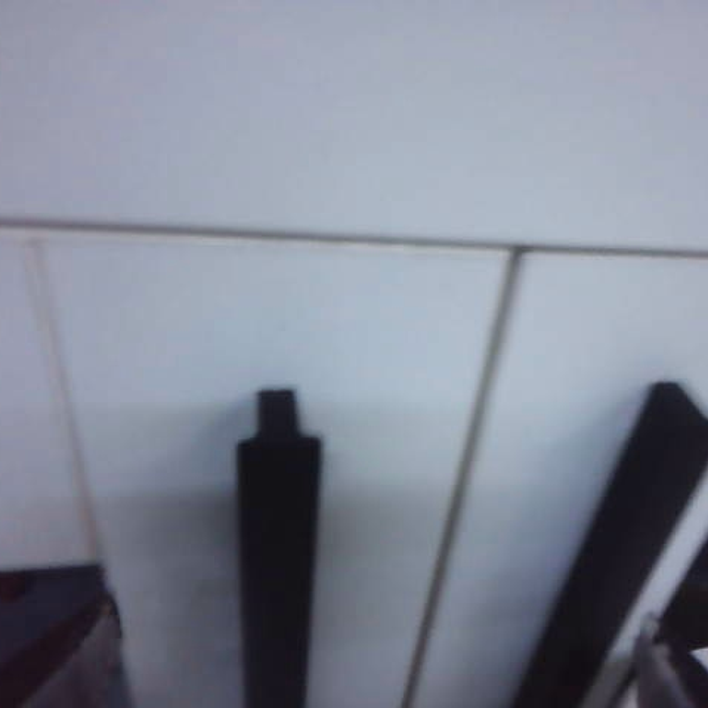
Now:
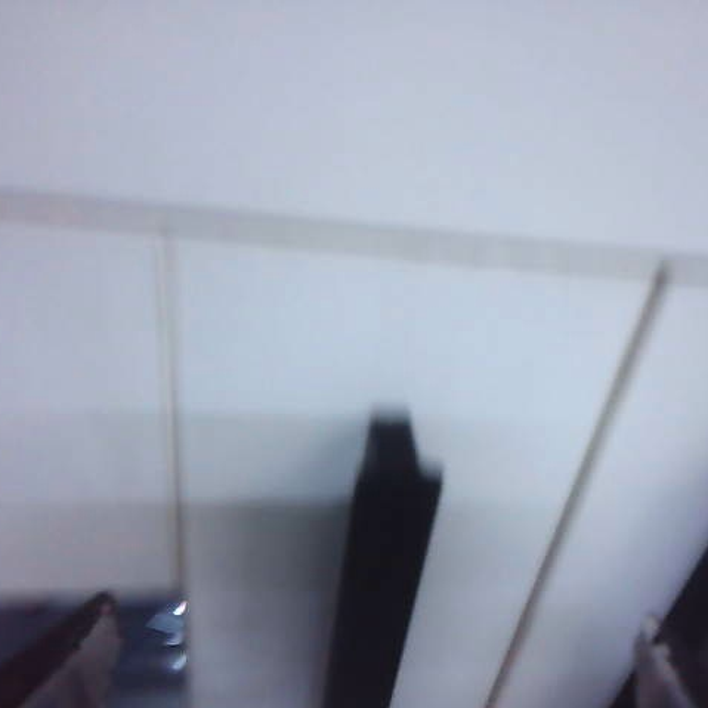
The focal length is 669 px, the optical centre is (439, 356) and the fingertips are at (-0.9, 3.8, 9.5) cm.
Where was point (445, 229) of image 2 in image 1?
[305, 230]
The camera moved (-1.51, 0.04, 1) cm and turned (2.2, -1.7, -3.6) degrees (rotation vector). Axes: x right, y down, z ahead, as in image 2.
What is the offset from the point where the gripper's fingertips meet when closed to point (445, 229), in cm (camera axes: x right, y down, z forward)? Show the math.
Same point in image 1: (305, 230)
Lens distortion: small
Corrected for the turn = (305, 230) rotated by (-2.2, 1.7, 3.6) degrees = (334, 250)
Disparity in x = 334 − 445 = -111 px
Pixels from centre = 334 − 439 = -105 px
Depth = (focal length × move right − pixels from centre × move ahead) ÷ disparity = (669 × (-1.51) − (-105) × 1) ÷ (-111) = (-1010.19 − (-105)) ÷ (-111) = -905.19 ÷ (-111) = 8.2 cm
Right of the camera = (x − centre x) × depth ÷ focal length = (445 − 439) × 8.2 ÷ 669 = 0.1 cm
Down from the camera = (y − centre y) × depth ÷ focal length = (229 − 356) × 8.2 ÷ 669 = -1.6 cm
From the fingertips = (right, down, depth) − fingertips = (0.1, -1.6, 8.2) − (-0.9, 3.8, 9.5) = (1.0, -5.4, -1.3) cm
Between the fingers? no
